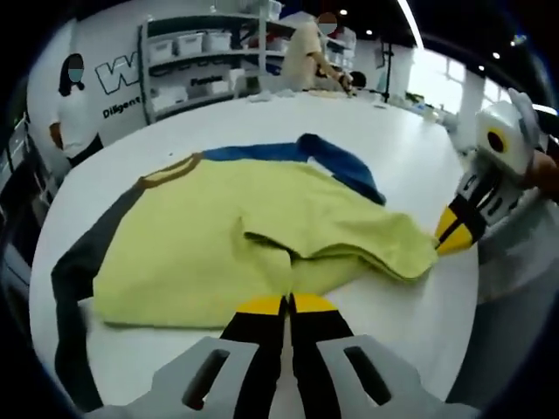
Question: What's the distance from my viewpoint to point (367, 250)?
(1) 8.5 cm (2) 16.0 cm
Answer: 2

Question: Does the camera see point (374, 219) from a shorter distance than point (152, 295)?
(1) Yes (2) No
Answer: 2

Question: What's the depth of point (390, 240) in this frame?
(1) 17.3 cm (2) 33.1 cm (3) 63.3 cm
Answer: 1

